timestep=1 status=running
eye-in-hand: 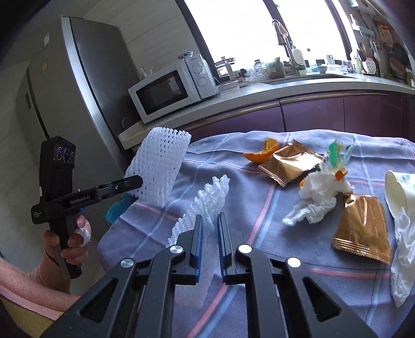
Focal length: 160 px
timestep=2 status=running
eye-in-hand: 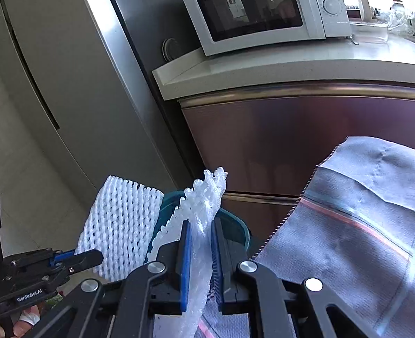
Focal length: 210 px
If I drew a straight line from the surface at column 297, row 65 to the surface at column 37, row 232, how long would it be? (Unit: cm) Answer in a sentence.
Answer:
A straight line from the surface at column 297, row 65 to the surface at column 37, row 232 would be 136 cm long.
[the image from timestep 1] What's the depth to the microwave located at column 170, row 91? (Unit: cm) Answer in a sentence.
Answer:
The camera sees the microwave located at column 170, row 91 at a depth of 72 cm.
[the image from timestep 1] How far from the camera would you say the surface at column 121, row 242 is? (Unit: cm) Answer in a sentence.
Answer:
Seen from the camera, the surface at column 121, row 242 lies at a depth of 25 cm.
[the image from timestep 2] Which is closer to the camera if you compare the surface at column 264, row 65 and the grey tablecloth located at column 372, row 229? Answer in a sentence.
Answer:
Between the surface at column 264, row 65 and the grey tablecloth located at column 372, row 229, the one closer to the camera is the grey tablecloth located at column 372, row 229.
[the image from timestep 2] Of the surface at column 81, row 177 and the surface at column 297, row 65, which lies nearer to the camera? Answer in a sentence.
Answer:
Looking at the surface at column 81, row 177 and the surface at column 297, row 65, the camera sits closer to the surface at column 297, row 65.
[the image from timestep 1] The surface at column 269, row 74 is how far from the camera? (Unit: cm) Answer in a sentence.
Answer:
The surface at column 269, row 74 sits 84 cm from the camera.
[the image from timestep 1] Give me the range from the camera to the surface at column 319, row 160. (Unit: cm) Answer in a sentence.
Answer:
The depth at the surface at column 319, row 160 is 23 cm.
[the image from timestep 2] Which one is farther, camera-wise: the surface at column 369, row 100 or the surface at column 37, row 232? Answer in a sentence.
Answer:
Given the surface at column 369, row 100 and the surface at column 37, row 232, the farther one from the lens is the surface at column 37, row 232.
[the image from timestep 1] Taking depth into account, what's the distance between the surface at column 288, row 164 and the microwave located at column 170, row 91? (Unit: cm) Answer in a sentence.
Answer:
The distance separating the surface at column 288, row 164 and the microwave located at column 170, row 91 is roughly 73 cm.
